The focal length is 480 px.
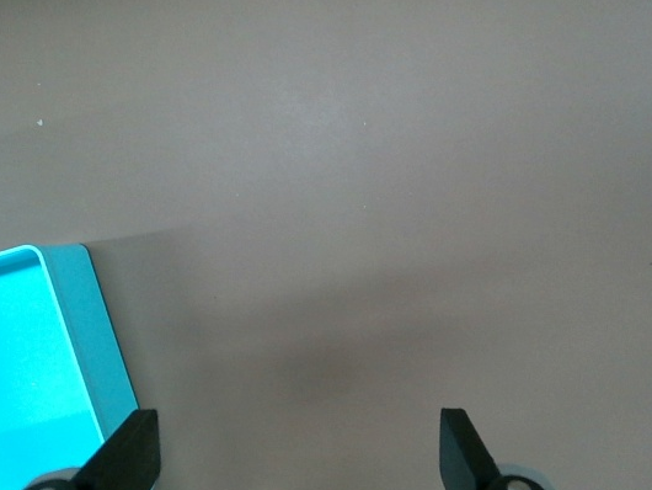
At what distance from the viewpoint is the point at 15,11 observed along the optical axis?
0.519 m

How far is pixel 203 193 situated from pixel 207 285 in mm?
105

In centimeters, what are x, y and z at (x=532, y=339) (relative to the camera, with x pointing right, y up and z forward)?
(24.5, -11.2, 56.3)

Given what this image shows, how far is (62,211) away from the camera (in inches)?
21.50

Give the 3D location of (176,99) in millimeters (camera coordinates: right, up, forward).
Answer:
(-167, 163, 530)

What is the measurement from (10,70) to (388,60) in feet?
1.379

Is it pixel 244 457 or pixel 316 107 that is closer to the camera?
pixel 316 107

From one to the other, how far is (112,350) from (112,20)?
0.370m

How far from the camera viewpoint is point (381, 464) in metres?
0.584

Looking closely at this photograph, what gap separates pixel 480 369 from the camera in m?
0.568

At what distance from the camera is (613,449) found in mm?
581

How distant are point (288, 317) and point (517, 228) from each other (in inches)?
11.20

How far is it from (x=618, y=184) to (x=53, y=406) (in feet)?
2.340

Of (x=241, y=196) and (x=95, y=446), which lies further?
(x=95, y=446)

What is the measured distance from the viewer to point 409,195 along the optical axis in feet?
1.779

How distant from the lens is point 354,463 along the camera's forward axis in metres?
0.584

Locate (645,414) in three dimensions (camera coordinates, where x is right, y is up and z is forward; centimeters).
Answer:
(38.9, -20.6, 57.5)

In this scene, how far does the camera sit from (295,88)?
0.528m

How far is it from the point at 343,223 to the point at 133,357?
0.296 metres

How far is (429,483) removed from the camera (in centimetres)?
58.7
